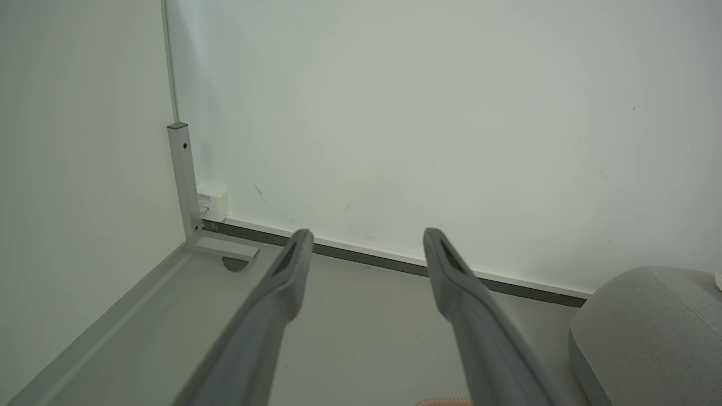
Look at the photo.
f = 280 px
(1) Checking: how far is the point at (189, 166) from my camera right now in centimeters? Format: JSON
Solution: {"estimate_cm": 64.7}
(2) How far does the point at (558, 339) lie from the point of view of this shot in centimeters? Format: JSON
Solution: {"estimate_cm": 76.3}
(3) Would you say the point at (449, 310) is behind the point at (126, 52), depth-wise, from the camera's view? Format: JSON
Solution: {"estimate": false}
